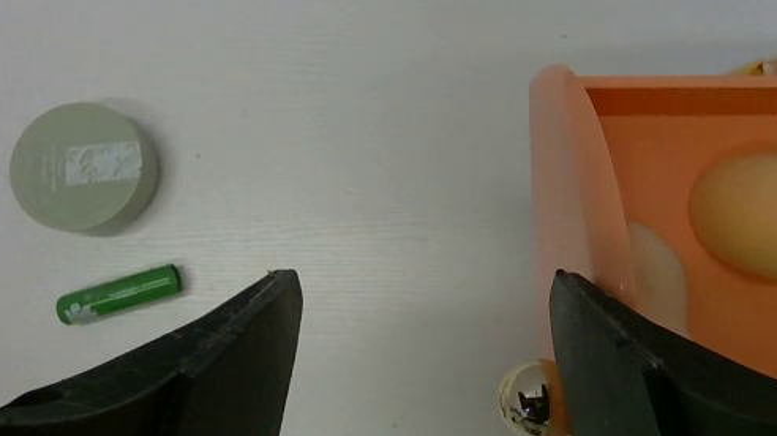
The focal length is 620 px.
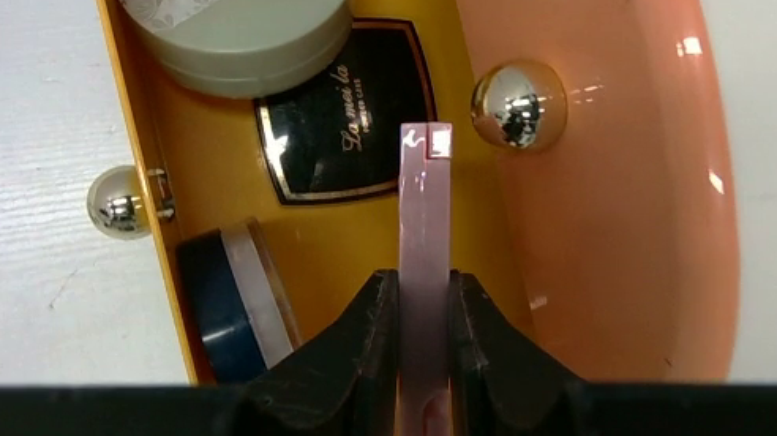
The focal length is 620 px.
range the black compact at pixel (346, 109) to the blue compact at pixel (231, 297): 8.1 centimetres
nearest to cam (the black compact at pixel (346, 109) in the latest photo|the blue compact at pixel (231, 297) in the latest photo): the blue compact
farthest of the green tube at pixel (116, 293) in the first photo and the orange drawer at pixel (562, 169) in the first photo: the green tube
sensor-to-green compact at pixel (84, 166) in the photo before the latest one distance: 35.4 centimetres
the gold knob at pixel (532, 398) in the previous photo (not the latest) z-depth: 16.7 centimetres
